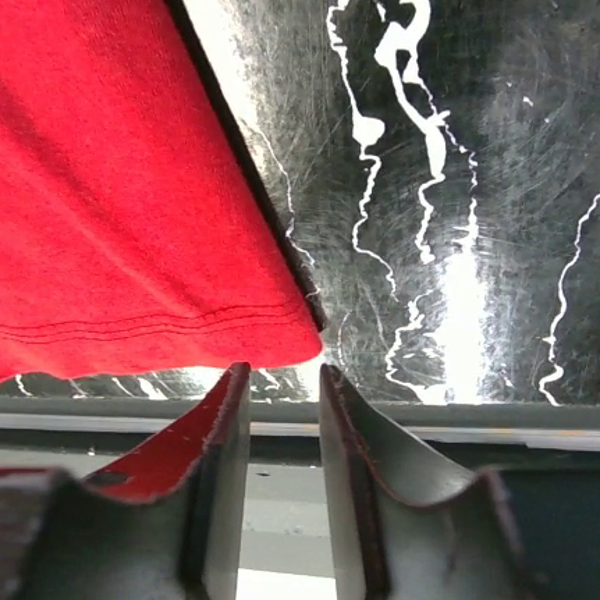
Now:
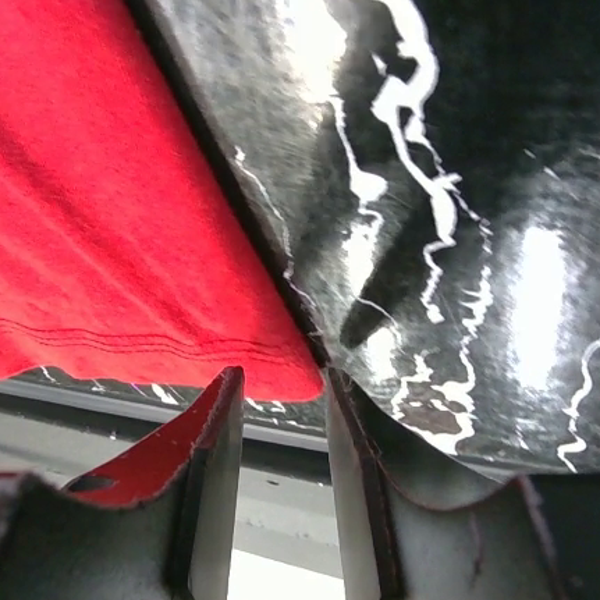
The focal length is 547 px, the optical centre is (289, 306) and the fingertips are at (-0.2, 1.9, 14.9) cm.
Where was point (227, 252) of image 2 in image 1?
[234, 210]
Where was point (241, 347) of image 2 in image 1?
[244, 313]
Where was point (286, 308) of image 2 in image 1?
[287, 266]
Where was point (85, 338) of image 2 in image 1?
[77, 331]
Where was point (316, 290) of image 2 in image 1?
[316, 245]
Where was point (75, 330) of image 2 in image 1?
[67, 323]
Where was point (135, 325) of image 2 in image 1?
[134, 306]
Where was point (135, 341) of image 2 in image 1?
[132, 325]
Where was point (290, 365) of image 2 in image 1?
[293, 324]
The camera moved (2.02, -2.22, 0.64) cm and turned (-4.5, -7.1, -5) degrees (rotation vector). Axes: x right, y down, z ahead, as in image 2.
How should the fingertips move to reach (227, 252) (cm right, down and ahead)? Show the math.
Same point in image 1: (234, 210)
Lens distortion: small
With the camera's turn undone = (234, 210) rotated by (4.5, 7.1, 5) degrees = (312, 164)
Parallax in y = 164 - 252 = -88 px
Pixels from centre = 164 - 306 = -142 px
Depth = (focal length × move down - pixels from centre × move ahead) / parallax = (547 × (-2.22) - (-142) × 0.64) / (-88) = (-1214.34 - (-90.88)) / (-88) = -1123.46 / (-88) = 12.8 cm
Right of the camera = (x - centre x) × depth / focal length = (227 - 289) × 12.8 / 547 = -1.5 cm
Down from the camera = (y - centre y) × depth / focal length = (252 - 306) × 12.8 / 547 = -1.3 cm
From the fingertips = (right, down, depth) - fingertips = (-1.5, -1.3, 12.8) - (-0.2, 1.9, 14.9) = (-1.3, -3.2, -2.1) cm
Between the fingers? no
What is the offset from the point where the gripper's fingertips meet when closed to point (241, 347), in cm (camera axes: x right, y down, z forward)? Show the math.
Same point in image 1: (244, 313)
Lens distortion: small
With the camera's turn undone = (244, 313) rotated by (4.5, 7.1, 5) degrees = (313, 269)
Parallax in y = 269 - 347 = -78 px
Pixels from centre = 269 - 306 = -37 px
Depth = (focal length × move down - pixels from centre × move ahead) / parallax = (547 × (-2.22) - (-37) × 0.64) / (-78) = (-1214.34 - (-23.68)) / (-78) = -1190.66 / (-78) = 15.3 cm
Right of the camera = (x - centre x) × depth / focal length = (241 - 289) × 15.3 / 547 = -1.3 cm
Down from the camera = (y - centre y) × depth / focal length = (347 - 306) × 15.3 / 547 = 1.1 cm
From the fingertips = (right, down, depth) - fingertips = (-1.3, 1.1, 15.3) - (-0.2, 1.9, 14.9) = (-1.1, -0.8, 0.4) cm
Between the fingers? maybe
